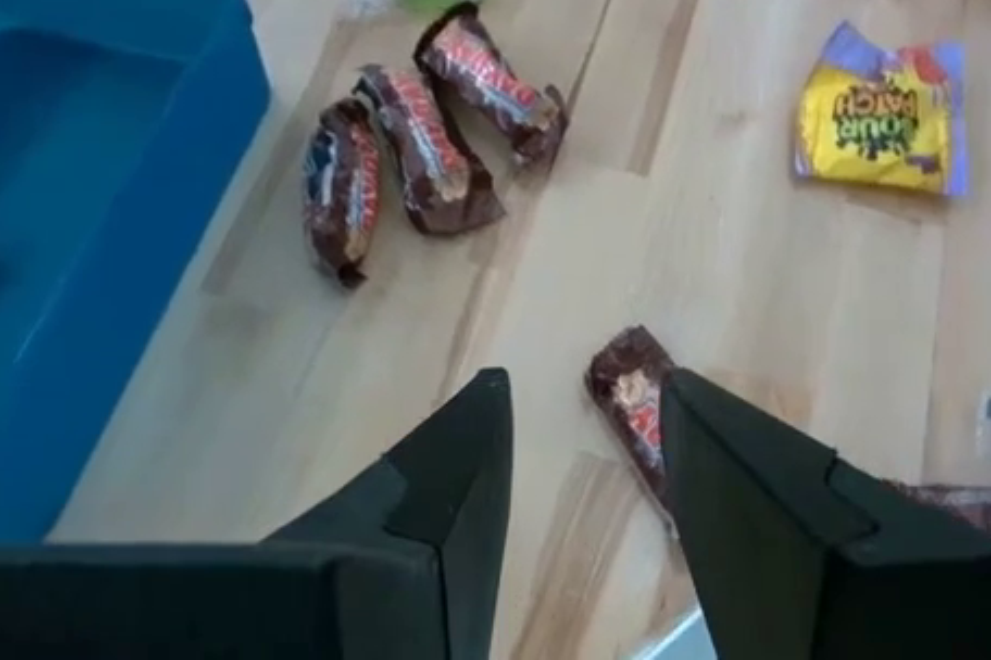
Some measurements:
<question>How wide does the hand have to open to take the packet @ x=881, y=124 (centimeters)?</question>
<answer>Approximately 7cm.</answer>
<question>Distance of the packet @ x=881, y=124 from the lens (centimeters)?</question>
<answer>Approximately 31cm.</answer>
